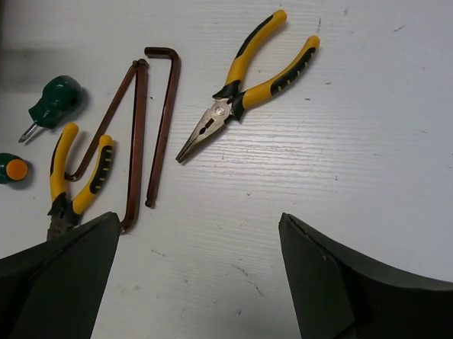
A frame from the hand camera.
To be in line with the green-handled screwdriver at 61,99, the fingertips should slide 0.15 m to the left.
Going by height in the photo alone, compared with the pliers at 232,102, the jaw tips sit lower.
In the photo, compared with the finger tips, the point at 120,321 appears lower.
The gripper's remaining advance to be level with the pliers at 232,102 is 0.15 m.
